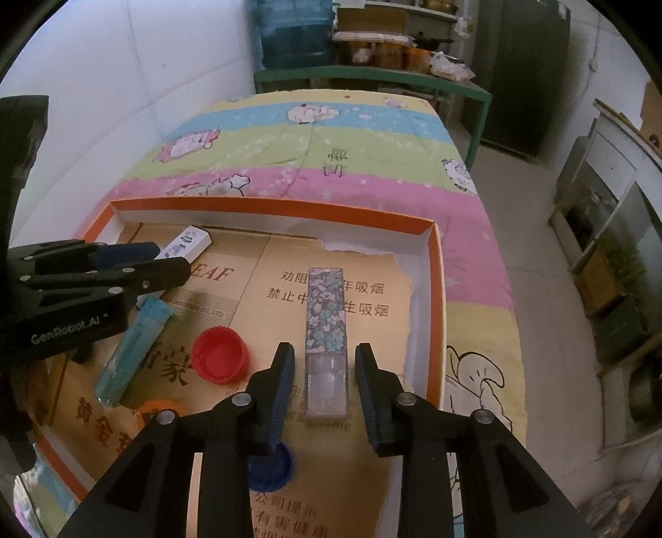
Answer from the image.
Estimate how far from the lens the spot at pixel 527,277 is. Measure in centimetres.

79.1 cm.

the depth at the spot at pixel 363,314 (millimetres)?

144 mm.

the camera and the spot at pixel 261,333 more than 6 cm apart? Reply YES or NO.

YES.

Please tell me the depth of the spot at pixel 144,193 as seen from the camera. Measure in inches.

9.6 in.

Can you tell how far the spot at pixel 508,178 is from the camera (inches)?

48.1 in.

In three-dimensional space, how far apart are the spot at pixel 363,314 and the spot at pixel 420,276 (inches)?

1.8 in.

